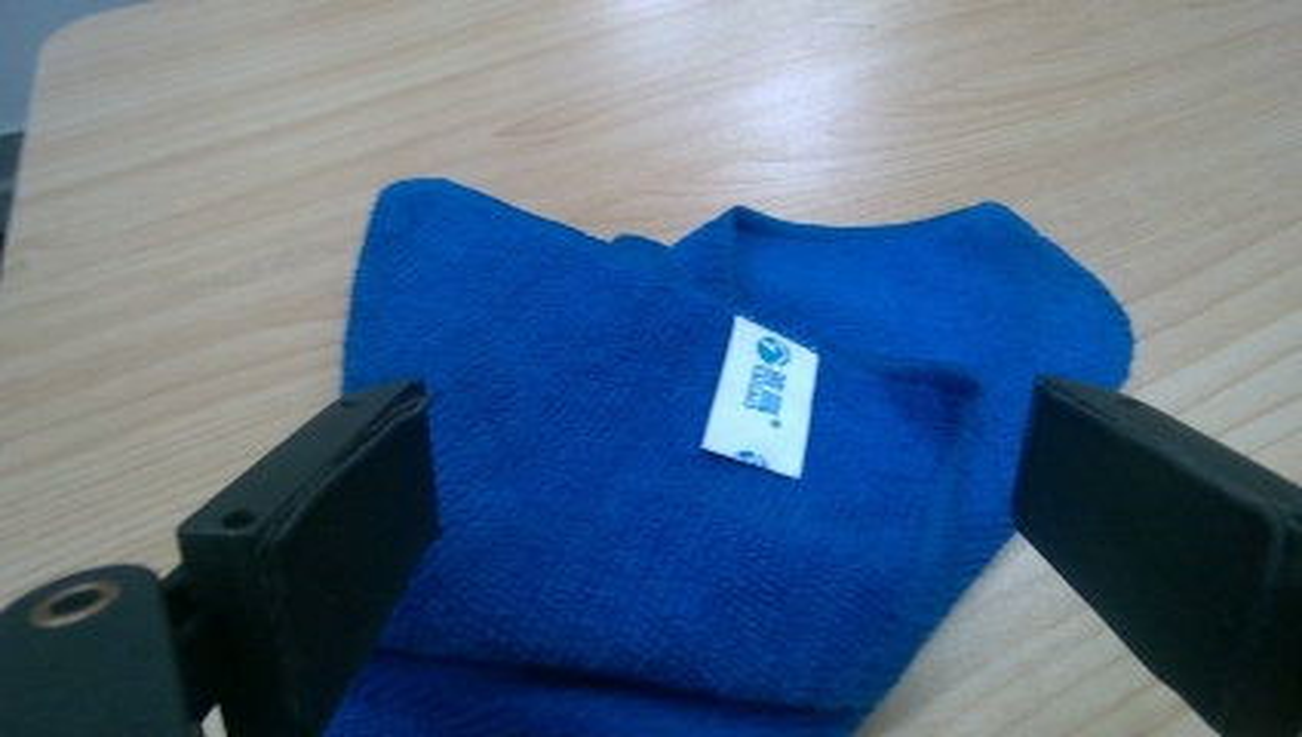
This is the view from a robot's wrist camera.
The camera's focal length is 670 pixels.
Q: Depth estimate for the blue cloth located at (658,569), please.
[A] 9.5 in
[B] 4.9 in
A: B
Q: I'm about to grab the white tag. How wide is it?
[A] 0.9 in
[B] 1.4 in
A: A
Q: What's the depth of the white tag in this frame?
[A] 9.9 in
[B] 6.1 in
[C] 15.9 in
[D] 3.8 in
A: B
